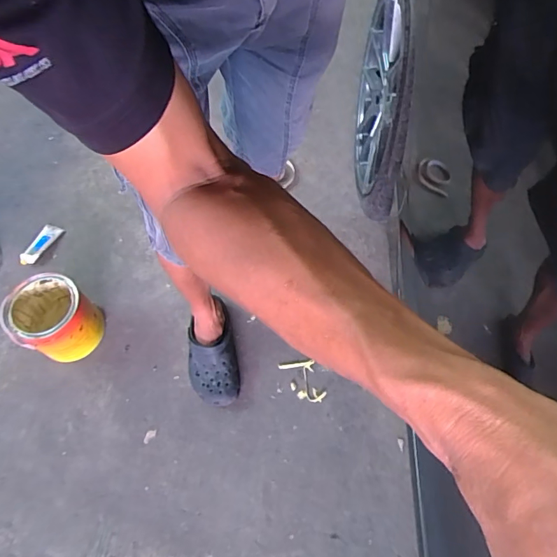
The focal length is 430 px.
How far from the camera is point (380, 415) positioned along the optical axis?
0.977m

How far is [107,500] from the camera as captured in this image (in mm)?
910

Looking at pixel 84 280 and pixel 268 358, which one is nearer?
pixel 268 358

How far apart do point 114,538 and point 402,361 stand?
36.28 inches

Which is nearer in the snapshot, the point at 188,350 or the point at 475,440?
the point at 475,440

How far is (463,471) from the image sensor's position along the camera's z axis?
18.0 centimetres

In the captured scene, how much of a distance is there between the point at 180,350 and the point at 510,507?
0.952 meters

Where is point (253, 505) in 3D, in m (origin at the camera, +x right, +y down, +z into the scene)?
(-0.052, 0.469, 0.899)

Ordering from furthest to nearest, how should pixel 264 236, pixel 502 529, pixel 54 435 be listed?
pixel 54 435
pixel 264 236
pixel 502 529

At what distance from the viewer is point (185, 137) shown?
0.837 feet

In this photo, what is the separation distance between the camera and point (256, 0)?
1.692 ft

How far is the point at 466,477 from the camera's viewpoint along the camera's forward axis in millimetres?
178

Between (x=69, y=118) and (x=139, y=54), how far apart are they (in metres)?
0.053

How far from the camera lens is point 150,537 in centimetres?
87.8

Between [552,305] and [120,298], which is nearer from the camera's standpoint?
[552,305]

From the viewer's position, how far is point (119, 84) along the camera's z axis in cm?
21.8

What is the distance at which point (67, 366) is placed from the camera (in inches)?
41.65

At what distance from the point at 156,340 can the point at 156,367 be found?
6.6 cm

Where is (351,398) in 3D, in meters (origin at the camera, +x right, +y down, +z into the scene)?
(0.168, 0.276, 0.998)

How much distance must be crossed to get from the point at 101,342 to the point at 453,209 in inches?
38.68

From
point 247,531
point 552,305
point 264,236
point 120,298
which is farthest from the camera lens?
point 120,298

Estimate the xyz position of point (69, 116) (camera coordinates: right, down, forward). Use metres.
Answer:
(-0.113, -0.087, 0.233)

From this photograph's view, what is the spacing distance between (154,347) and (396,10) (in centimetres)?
92.5
